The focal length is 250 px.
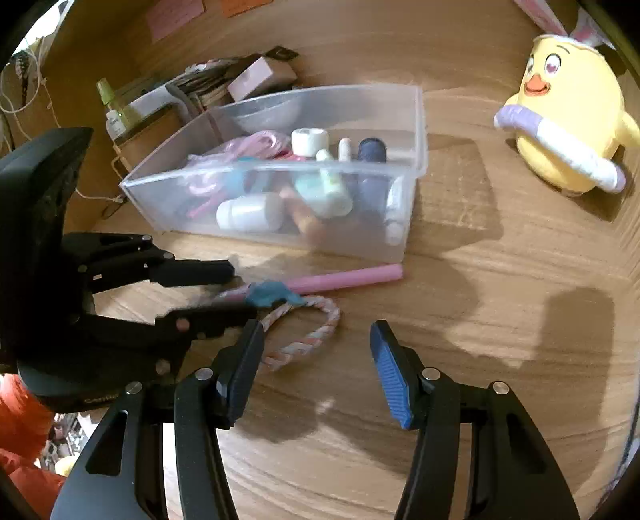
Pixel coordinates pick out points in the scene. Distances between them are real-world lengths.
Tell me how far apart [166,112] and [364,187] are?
0.278 meters

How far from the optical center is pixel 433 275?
0.143 m

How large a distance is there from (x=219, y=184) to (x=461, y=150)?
0.819ft

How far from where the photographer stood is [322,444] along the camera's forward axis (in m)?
0.100

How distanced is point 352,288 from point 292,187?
0.070 metres

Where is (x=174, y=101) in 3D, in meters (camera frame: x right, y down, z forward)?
(-0.184, -0.215, 0.232)

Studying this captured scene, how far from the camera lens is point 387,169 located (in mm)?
97

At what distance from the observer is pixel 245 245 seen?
0.196m

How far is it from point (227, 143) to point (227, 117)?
5.4cm

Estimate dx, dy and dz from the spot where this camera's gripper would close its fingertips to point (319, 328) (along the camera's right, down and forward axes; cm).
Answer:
(0.1, -0.1, 0.9)

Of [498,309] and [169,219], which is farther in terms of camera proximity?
[169,219]

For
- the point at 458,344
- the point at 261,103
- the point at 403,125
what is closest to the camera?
the point at 458,344

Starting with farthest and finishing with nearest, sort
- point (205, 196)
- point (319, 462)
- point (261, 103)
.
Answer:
point (261, 103) → point (205, 196) → point (319, 462)

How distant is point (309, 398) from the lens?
117 millimetres

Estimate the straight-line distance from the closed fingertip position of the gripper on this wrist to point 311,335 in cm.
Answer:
0.8

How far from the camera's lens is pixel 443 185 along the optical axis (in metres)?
0.191

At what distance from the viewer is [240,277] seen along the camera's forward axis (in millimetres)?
177

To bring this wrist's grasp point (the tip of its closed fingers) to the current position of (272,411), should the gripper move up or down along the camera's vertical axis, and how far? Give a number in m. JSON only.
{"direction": "down", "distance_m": 0.042}

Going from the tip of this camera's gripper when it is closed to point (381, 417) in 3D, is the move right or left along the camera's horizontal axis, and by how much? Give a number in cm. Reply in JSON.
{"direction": "right", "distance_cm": 3.2}

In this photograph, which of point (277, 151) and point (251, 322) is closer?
point (251, 322)

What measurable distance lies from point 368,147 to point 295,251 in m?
0.109

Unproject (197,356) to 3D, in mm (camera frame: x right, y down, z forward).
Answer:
(-78, 60, 143)

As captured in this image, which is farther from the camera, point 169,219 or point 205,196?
point 169,219

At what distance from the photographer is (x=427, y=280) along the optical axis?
14.3 cm

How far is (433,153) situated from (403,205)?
16.7 cm

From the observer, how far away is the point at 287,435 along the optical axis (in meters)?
0.106

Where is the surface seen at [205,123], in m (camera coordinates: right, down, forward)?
(-0.140, -0.181, 0.256)
